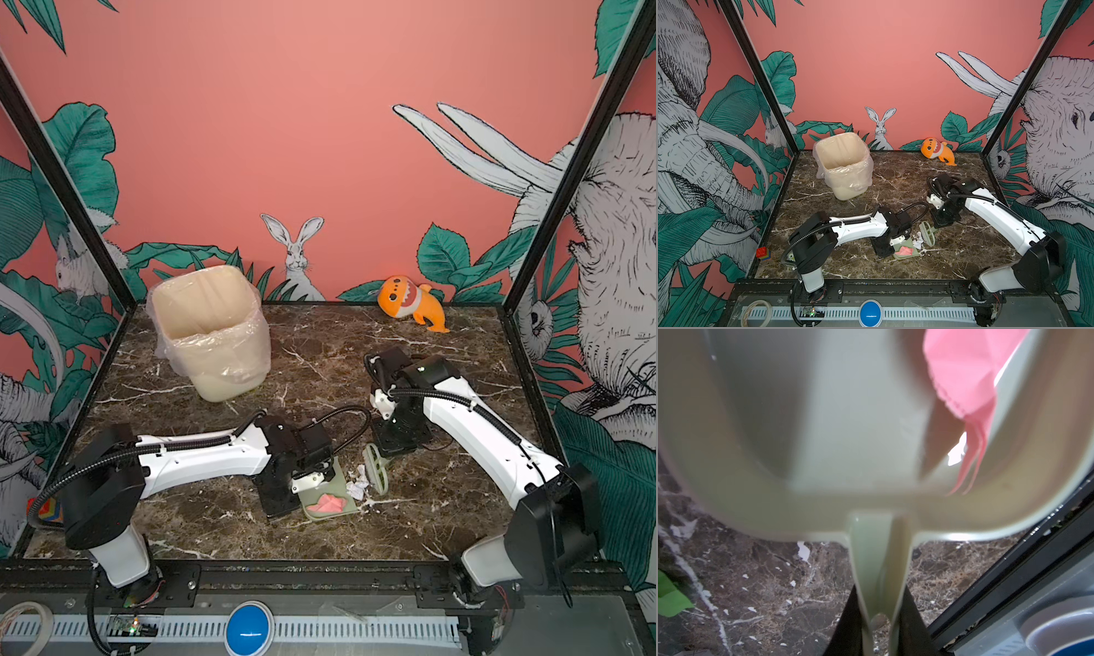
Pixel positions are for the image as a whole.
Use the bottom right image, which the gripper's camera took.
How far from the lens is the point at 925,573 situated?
0.145m

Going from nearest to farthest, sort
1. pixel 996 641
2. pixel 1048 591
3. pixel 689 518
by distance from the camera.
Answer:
pixel 689 518 → pixel 1048 591 → pixel 996 641

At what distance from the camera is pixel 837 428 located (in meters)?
0.073

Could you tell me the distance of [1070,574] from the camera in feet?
0.473

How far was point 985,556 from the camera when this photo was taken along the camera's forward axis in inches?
5.32

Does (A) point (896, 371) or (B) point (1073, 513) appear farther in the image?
(B) point (1073, 513)

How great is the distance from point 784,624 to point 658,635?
0.411 feet

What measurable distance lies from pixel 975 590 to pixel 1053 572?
6.0 centimetres

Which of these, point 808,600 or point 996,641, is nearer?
point 808,600

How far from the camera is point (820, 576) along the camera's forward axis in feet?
0.472

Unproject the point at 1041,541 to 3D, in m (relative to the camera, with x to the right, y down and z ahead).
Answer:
(0.116, 0.031, 0.128)

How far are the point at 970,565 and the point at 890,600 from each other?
9.4 cm

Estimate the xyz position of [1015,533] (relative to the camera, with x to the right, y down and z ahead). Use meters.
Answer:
(0.094, 0.026, 0.124)

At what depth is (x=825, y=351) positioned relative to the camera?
63 millimetres

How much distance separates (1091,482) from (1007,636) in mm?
179

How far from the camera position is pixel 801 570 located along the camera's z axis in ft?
0.458

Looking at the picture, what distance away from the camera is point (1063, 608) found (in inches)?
6.14

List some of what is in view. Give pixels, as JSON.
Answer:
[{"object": "pale green dustpan", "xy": [820, 440]}]
